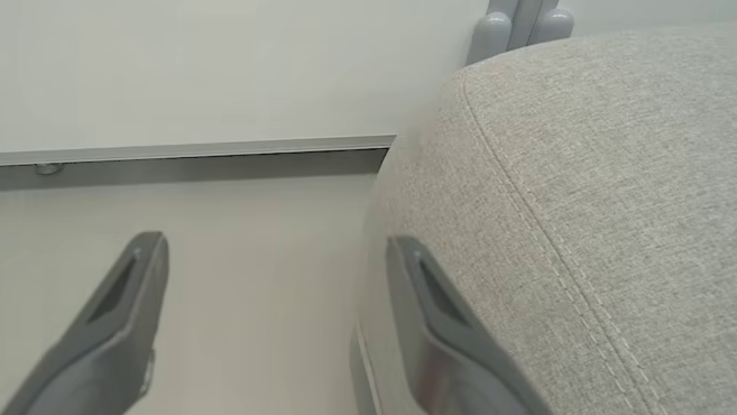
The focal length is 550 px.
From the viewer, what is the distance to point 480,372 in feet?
0.270

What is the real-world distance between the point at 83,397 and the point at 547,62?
1.083ft

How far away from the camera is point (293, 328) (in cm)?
58.4

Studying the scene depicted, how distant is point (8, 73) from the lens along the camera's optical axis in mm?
541

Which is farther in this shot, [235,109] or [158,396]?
[235,109]

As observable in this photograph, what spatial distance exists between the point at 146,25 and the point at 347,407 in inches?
17.22

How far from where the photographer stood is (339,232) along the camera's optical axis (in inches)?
27.20

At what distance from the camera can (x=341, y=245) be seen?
2.223 feet

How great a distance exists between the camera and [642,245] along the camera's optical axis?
243 millimetres

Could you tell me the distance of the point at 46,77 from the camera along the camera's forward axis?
0.558 meters

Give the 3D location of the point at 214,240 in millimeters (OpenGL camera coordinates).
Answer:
(-188, -42, -656)

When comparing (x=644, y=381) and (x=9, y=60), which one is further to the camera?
(x=9, y=60)

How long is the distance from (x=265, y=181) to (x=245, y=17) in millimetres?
242

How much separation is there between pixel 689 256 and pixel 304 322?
1.368 feet

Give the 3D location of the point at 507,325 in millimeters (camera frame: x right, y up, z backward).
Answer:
(58, -51, -254)

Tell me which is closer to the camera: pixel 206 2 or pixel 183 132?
pixel 206 2

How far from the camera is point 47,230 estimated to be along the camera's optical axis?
632 millimetres
